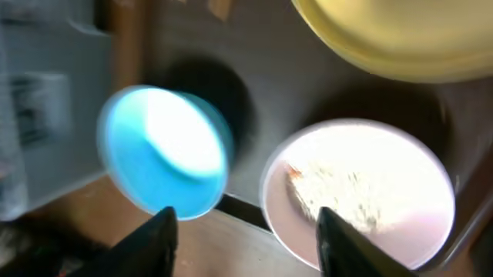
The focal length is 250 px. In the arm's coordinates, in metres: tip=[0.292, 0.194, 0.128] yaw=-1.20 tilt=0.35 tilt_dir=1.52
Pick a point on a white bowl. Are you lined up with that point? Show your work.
White bowl: pixel (407, 230)
Spot straight below the gripper: (283, 154)
Offset right in the image ~ 0.089 m
Offset up in the image ~ -0.053 m
Image right, in the arm's axes = (cos(yaw), sin(yaw)) = (cos(-1.20), sin(-1.20)) = (0.362, -0.932)
Image up, in the arm's axes = (-sin(yaw), cos(yaw)) = (0.932, 0.362)
Move = offset right * image right + offset up * image up = 0.089 * (0.362, -0.932) + (-0.053) * (0.932, 0.362) = (-0.017, -0.102) m
Goal = tip + move = (0.292, 0.194) + (-0.017, -0.102) = (0.275, 0.092) m
Length of the move = sqrt((-0.017)**2 + (-0.102)**2) = 0.103 m
Lined up (within 0.02 m)? 0.103 >= 0.02, so no
